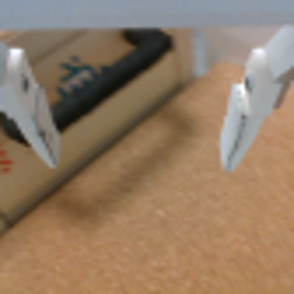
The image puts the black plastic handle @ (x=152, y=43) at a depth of 0.438 m.
